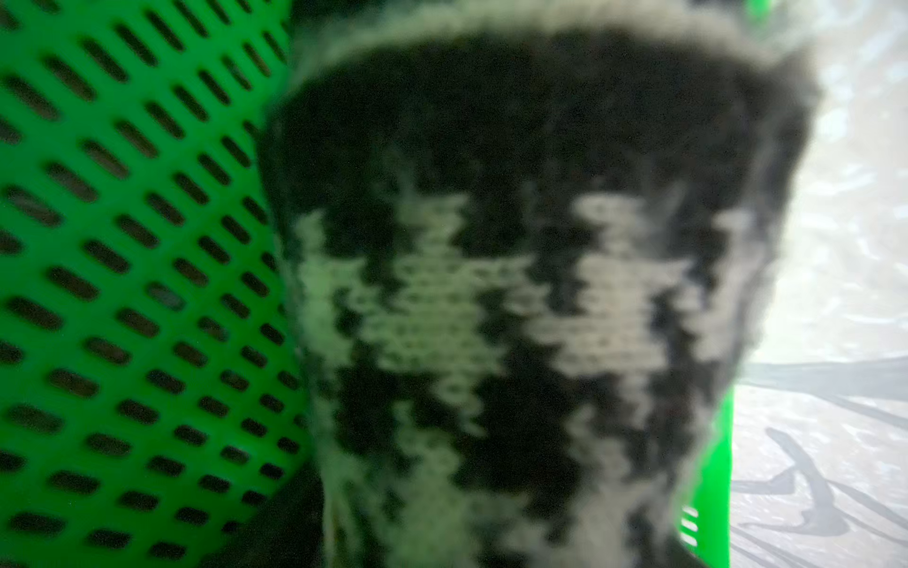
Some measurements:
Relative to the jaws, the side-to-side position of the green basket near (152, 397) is 6.1 centimeters to the left.
